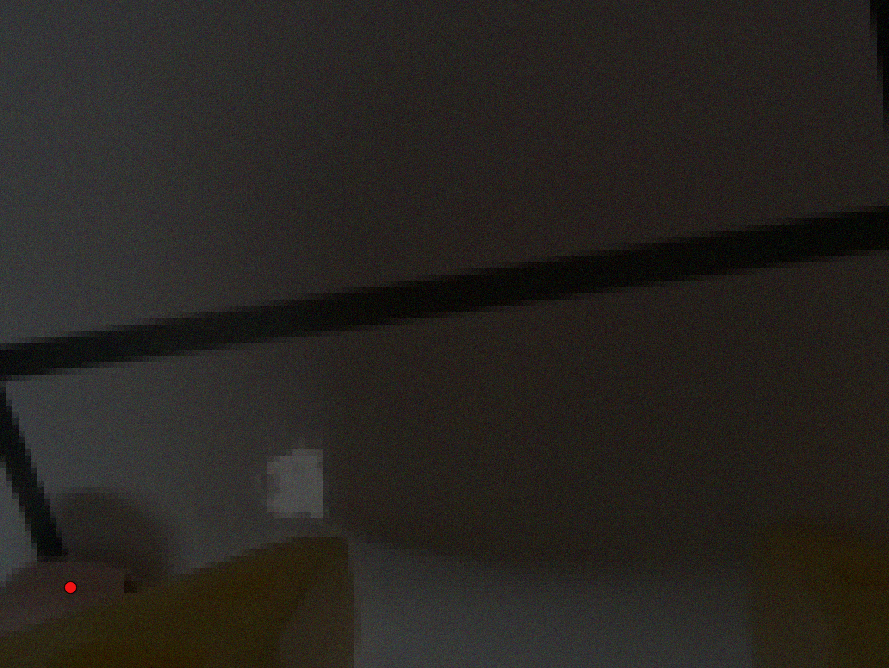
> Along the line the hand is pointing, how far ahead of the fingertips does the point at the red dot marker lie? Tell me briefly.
Approx. 6 mm.
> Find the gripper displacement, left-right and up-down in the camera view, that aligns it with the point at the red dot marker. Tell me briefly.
It needs 52 mm left and 8 mm down.
